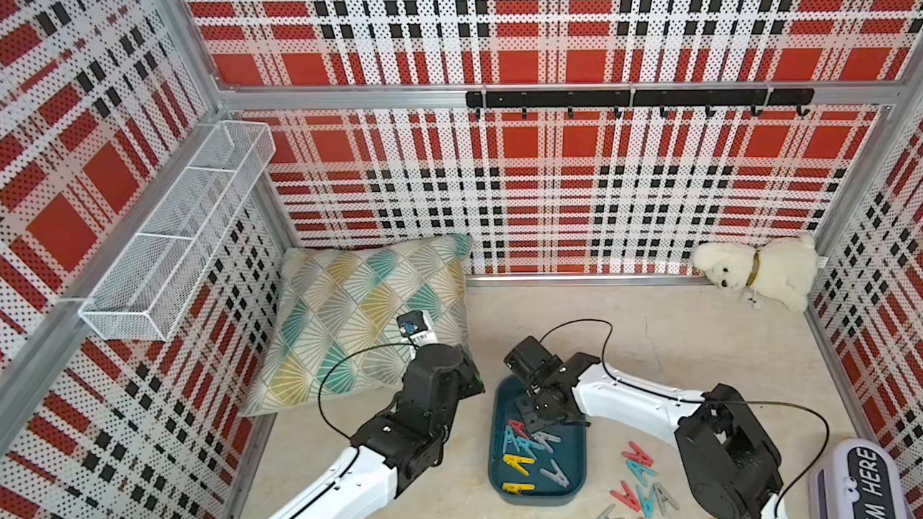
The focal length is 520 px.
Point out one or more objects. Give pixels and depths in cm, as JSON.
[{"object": "white wire mesh shelf", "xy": [150, 285], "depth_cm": 70.5}, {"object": "white plush dog", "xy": [784, 273], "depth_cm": 115.9}, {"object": "teal clothespin", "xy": [648, 505], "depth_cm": 89.7}, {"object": "teal clothespin", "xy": [640, 472], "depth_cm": 93.0}, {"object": "black hook rail", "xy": [614, 100], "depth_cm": 91.0}]
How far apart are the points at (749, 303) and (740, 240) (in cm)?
14.9
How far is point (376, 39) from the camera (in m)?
0.858
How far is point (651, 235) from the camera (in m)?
1.228
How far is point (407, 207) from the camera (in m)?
1.141
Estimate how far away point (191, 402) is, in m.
0.869
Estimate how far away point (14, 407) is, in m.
0.539
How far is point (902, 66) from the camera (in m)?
0.901
